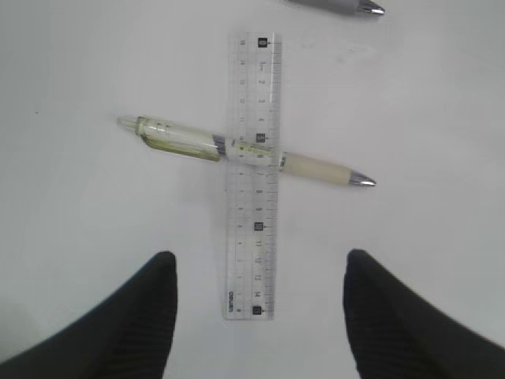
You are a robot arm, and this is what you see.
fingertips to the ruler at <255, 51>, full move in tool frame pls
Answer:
Left: 2 mm, then up: 60 mm, then forward: 119 mm.
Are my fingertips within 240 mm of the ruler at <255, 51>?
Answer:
Yes.
